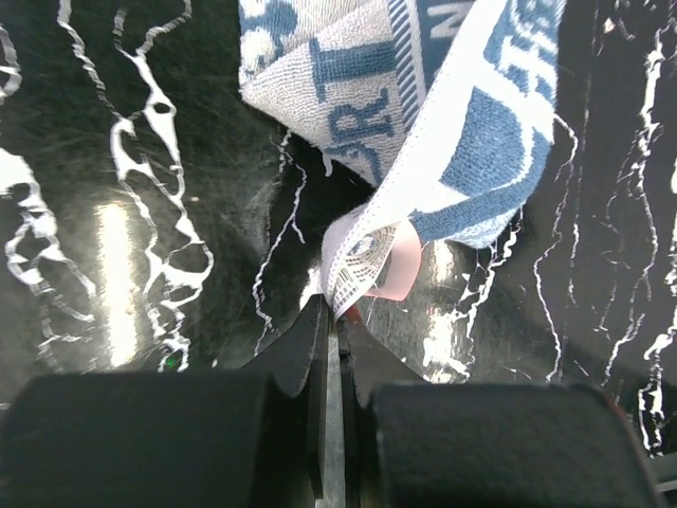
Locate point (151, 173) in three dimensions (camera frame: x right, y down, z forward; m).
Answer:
(-0.076, -0.034, 0.166)

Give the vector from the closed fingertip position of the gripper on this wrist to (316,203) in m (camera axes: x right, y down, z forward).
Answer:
(-0.009, -0.044, 0.036)

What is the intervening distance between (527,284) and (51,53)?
0.781ft

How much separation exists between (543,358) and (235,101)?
20.9 centimetres

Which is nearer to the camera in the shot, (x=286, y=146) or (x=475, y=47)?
(x=475, y=47)

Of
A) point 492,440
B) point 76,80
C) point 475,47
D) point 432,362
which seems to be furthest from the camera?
point 432,362

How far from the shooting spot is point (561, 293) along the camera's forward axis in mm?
229

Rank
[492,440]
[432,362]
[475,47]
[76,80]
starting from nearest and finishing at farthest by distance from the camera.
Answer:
[492,440] → [475,47] → [76,80] → [432,362]

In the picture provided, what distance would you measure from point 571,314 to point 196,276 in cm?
20.3

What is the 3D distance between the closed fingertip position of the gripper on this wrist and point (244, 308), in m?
0.053

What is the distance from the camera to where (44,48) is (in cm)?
15.1

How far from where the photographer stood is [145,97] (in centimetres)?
16.2

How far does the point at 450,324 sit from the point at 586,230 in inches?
3.78

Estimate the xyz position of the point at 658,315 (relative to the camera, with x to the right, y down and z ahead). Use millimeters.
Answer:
(196, 36, 251)

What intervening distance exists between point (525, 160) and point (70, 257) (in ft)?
0.556

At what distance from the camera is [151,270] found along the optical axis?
0.560ft

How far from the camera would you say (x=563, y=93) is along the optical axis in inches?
8.37

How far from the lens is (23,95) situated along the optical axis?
15.1 cm

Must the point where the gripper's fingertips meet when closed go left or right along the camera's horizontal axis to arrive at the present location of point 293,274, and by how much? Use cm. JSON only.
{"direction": "left", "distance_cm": 1.9}

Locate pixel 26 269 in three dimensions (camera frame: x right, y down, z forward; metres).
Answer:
(-0.122, 0.004, 0.159)

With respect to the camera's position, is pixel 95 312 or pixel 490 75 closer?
pixel 490 75

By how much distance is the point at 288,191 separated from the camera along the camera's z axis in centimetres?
18.2

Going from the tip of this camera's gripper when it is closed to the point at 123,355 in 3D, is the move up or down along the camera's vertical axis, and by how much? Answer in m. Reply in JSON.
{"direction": "down", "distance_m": 0.022}

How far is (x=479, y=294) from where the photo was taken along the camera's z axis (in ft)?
0.705

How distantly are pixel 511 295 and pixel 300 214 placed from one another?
0.399 ft

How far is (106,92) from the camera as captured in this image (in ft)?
0.518

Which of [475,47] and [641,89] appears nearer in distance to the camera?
[475,47]
